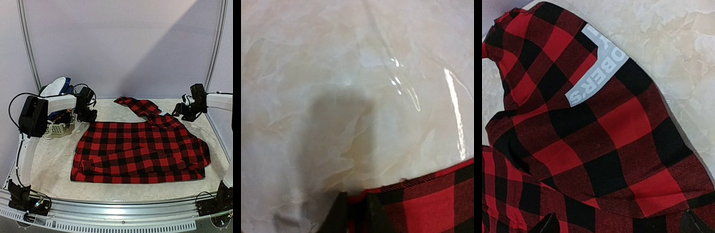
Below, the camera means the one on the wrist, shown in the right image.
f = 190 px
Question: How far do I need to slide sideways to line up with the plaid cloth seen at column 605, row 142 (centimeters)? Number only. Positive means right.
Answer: -1.2

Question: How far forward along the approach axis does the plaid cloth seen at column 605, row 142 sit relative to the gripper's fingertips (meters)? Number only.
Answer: 0.088

